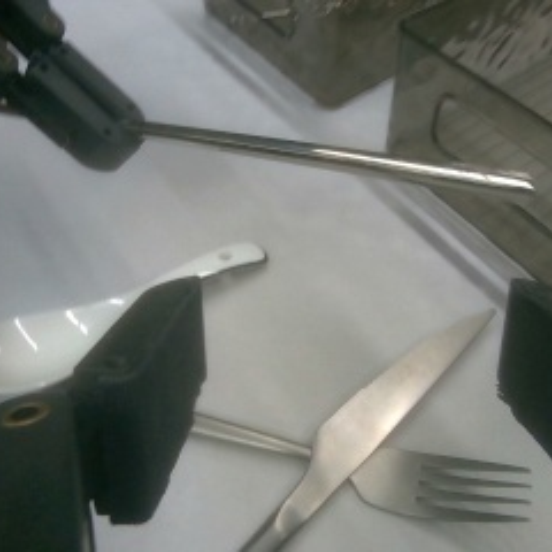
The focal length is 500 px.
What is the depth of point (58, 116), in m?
0.17
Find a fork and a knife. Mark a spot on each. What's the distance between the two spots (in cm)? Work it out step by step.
Fork: pixel (415, 484), depth ≈ 18.7 cm
Knife: pixel (350, 435), depth ≈ 19.6 cm
Difference in the image plane ≈ 2.8 cm
Depth difference = 19.6 − 18.7 = 0.9 cm
Distance = √(difference in the image plane² + depth difference²) = √(2.8² + 0.9²) = 2.9 cm
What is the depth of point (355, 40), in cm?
27.8
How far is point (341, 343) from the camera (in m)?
0.22
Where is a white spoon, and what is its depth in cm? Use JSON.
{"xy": [26, 353], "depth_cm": 20.3}
